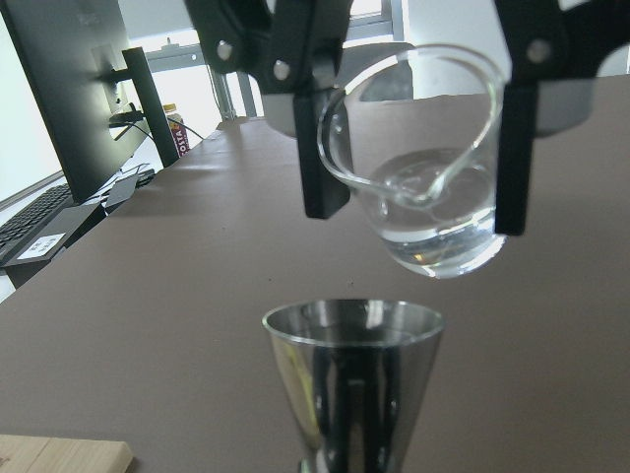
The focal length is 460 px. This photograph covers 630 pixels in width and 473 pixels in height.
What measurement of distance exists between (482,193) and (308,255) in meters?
0.432

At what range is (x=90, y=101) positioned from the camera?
82.4 cm

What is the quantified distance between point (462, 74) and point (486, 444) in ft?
0.856

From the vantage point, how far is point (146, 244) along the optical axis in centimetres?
64.6

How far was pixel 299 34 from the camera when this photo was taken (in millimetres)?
121

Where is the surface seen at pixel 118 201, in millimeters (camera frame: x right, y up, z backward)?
(-417, 80, -969)

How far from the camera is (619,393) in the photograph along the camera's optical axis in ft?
1.034

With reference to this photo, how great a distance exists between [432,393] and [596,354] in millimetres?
130

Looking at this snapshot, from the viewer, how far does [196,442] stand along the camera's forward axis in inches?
13.25

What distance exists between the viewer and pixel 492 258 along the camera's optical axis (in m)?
0.481

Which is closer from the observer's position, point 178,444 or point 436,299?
point 178,444

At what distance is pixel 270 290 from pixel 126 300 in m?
0.172

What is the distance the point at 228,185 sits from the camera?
80.5 cm

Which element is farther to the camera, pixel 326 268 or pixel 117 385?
pixel 326 268

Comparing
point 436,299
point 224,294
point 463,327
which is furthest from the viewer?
point 224,294

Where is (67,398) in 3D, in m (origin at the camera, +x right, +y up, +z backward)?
(-0.217, -0.139, -0.399)

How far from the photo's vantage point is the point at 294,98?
132mm

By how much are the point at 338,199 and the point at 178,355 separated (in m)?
0.332

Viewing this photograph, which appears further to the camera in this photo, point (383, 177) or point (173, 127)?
point (173, 127)

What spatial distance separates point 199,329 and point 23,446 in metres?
0.169

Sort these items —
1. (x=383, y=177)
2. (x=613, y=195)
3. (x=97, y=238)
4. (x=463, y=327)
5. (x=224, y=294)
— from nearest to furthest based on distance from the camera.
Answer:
(x=383, y=177) → (x=463, y=327) → (x=224, y=294) → (x=613, y=195) → (x=97, y=238)

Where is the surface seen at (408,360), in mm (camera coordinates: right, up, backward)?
(21, -27, -102)

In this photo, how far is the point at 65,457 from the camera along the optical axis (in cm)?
32.1
